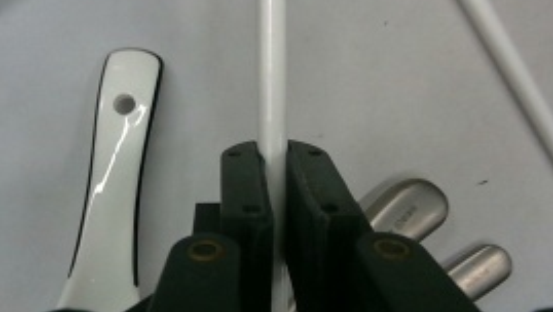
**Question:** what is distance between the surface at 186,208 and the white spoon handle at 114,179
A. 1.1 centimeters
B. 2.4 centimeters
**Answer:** B

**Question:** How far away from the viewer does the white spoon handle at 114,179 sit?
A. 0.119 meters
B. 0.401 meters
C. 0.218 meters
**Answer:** A

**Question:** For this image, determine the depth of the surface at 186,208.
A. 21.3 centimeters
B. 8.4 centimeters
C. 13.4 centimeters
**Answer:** C

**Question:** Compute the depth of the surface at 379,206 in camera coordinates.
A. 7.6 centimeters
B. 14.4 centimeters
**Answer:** B

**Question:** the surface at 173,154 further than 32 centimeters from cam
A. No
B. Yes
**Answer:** A

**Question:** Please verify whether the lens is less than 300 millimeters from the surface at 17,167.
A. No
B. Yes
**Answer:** B

